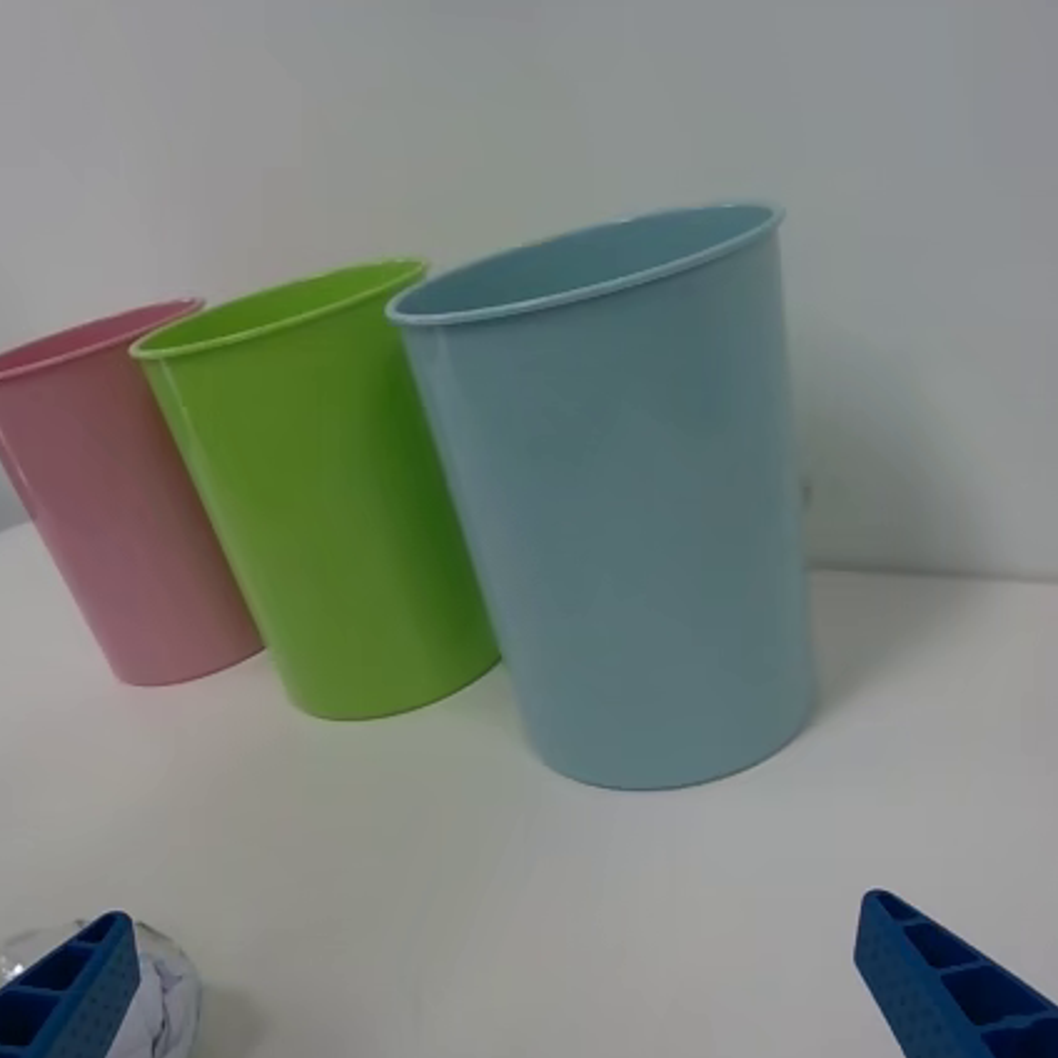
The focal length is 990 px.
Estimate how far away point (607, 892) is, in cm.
40.3
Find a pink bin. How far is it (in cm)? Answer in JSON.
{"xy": [91, 455], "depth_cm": 58.8}
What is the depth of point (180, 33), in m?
0.659
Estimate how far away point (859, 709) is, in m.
0.464
